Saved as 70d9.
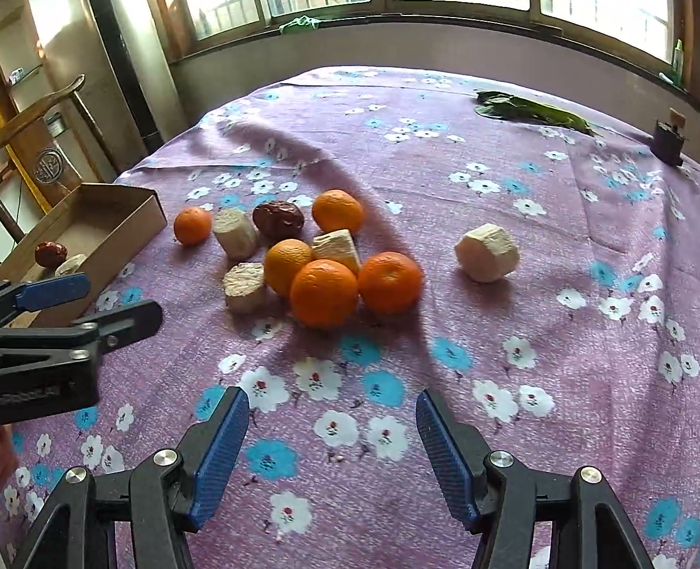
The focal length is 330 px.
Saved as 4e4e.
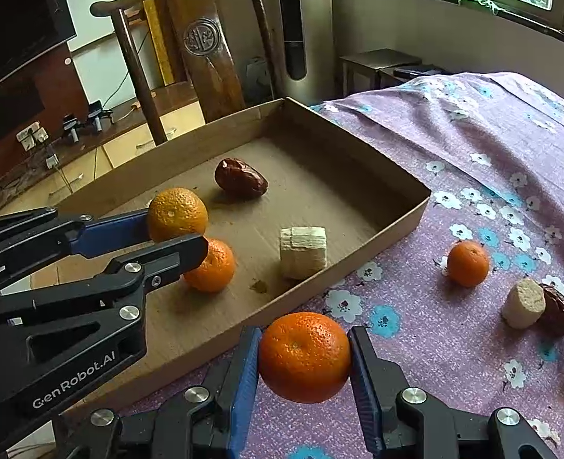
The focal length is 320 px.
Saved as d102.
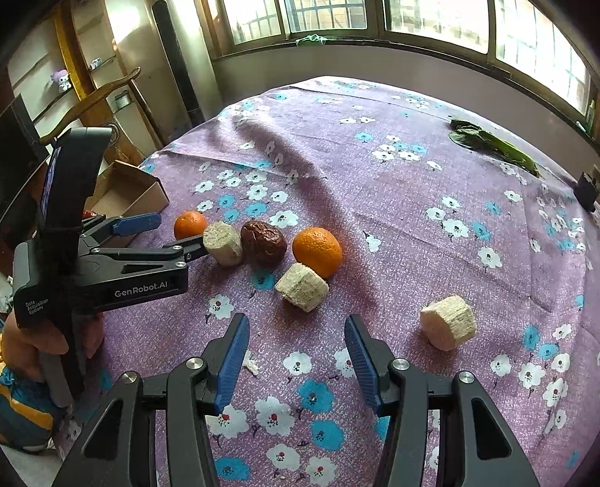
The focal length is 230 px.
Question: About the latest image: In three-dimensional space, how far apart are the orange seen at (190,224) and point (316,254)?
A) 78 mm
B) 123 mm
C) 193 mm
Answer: B

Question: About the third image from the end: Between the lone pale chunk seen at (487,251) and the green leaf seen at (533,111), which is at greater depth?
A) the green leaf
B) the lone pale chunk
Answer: A

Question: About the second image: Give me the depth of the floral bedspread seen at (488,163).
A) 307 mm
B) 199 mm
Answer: A

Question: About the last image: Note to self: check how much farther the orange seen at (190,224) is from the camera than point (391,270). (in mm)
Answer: 32 mm.

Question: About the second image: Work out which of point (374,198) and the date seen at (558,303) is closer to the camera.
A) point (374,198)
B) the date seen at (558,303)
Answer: B

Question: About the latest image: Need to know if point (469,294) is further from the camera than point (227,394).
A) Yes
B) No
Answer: A

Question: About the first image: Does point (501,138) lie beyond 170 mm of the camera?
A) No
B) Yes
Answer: B

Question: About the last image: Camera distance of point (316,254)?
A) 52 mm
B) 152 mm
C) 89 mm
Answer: B

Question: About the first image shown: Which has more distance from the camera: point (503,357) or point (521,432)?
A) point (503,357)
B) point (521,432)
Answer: A

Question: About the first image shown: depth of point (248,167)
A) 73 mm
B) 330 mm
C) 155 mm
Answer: B

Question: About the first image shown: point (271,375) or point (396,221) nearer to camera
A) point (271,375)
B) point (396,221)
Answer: A

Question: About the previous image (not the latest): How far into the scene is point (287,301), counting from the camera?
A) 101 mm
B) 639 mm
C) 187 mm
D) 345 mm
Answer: C

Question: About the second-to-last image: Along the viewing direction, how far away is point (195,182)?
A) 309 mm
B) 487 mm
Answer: A

